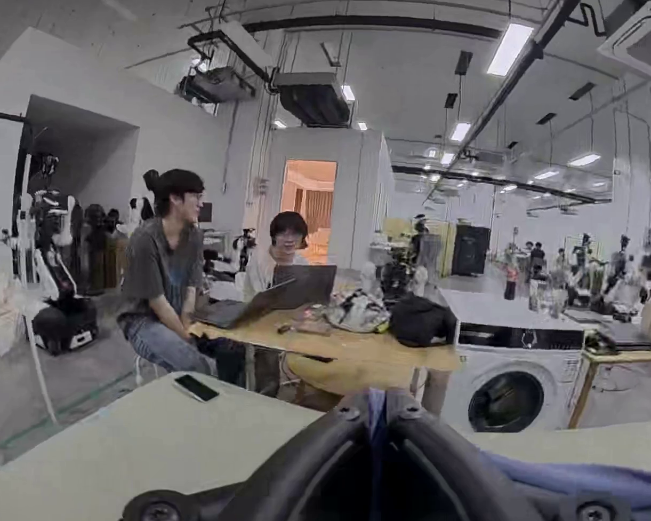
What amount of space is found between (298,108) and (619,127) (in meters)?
6.693

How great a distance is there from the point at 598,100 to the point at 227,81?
820.2cm

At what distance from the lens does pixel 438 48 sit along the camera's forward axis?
5130 millimetres

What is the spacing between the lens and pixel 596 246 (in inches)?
184.85

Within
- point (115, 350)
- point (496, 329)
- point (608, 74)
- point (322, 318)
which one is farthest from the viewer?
point (608, 74)

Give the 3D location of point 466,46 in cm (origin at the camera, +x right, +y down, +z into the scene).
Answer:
(275.8, -450.3, 482.0)

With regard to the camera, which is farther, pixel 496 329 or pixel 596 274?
pixel 596 274

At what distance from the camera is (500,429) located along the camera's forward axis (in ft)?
3.380

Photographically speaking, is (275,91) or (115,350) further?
(275,91)

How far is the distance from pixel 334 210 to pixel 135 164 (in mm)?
3771

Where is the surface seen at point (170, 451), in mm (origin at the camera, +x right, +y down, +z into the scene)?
(-407, 472, 612)

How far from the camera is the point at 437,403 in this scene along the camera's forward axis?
3.638 feet

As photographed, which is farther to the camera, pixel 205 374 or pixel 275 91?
pixel 275 91

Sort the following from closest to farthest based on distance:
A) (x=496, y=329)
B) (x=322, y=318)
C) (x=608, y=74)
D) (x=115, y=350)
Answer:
1. (x=496, y=329)
2. (x=322, y=318)
3. (x=115, y=350)
4. (x=608, y=74)

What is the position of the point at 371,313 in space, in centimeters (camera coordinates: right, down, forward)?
(17.9, 20.6, 116.6)

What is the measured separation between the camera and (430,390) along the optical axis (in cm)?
116.1

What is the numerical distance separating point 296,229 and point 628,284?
5.134 meters

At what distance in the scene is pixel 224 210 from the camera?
578.8cm

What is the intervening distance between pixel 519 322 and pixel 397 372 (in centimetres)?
70.1

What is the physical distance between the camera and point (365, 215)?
5994 millimetres

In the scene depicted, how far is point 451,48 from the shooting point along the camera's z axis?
16.514ft

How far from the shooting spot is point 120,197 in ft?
12.962

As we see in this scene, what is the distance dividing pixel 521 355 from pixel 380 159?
5806 millimetres
